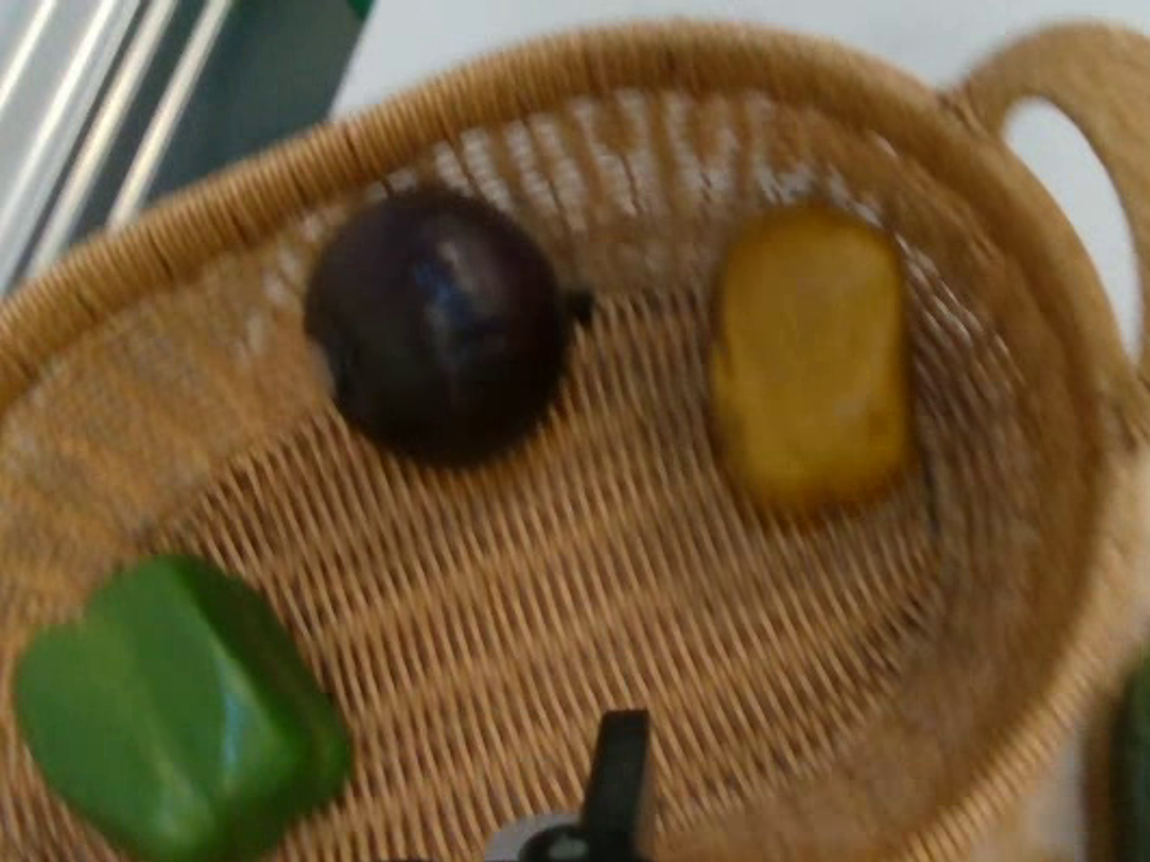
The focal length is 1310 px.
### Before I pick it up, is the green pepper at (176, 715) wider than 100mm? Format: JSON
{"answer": false}

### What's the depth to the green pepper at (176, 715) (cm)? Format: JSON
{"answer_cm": 33.5}

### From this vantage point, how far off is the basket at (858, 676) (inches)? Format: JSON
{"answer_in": 14.3}

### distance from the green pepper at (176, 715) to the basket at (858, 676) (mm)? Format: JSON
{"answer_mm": 179}

